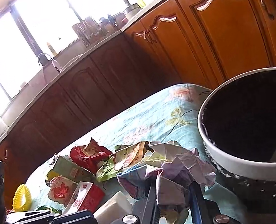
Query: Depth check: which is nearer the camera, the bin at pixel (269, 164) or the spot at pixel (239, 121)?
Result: The bin at pixel (269, 164)
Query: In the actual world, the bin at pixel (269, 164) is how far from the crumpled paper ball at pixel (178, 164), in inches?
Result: 3.4 inches
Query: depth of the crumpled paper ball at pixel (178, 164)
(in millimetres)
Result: 108 millimetres
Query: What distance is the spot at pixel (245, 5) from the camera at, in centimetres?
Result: 43.1 centimetres
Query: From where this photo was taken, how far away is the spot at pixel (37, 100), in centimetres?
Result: 141.6 centimetres
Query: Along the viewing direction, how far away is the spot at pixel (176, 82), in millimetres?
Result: 1319 millimetres
